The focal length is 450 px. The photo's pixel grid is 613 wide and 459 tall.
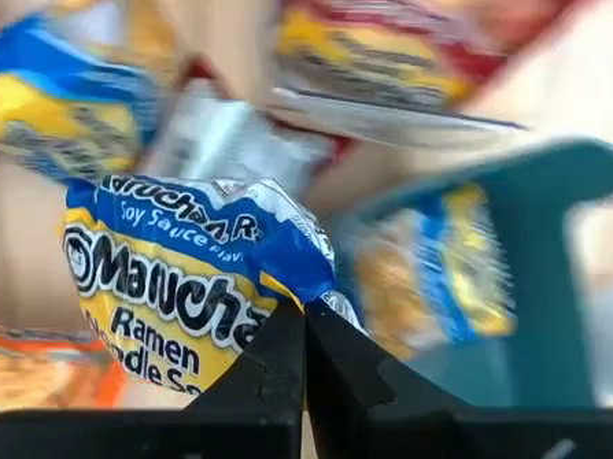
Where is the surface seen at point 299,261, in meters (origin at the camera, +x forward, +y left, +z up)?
(0.105, 0.002, -0.007)

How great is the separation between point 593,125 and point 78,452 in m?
0.444

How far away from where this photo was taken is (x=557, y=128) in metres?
0.374

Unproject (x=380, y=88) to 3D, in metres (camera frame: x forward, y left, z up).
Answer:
(0.276, -0.044, 0.085)

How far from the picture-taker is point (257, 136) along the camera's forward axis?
244mm

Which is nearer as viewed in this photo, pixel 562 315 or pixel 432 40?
pixel 432 40

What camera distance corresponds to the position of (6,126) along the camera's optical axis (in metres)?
0.157

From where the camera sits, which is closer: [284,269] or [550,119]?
[284,269]

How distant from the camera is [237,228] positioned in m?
0.114

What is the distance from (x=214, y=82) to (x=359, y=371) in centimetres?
24.2

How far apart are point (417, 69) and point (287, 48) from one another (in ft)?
0.264

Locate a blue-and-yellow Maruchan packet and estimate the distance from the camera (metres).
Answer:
(194, 303), 0.115 metres

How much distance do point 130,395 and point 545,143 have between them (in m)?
0.364

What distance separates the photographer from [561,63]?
0.366 m

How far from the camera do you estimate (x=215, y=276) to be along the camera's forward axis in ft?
0.369

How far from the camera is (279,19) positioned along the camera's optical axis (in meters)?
0.292

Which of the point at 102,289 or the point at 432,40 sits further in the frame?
the point at 432,40

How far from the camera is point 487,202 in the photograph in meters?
0.308
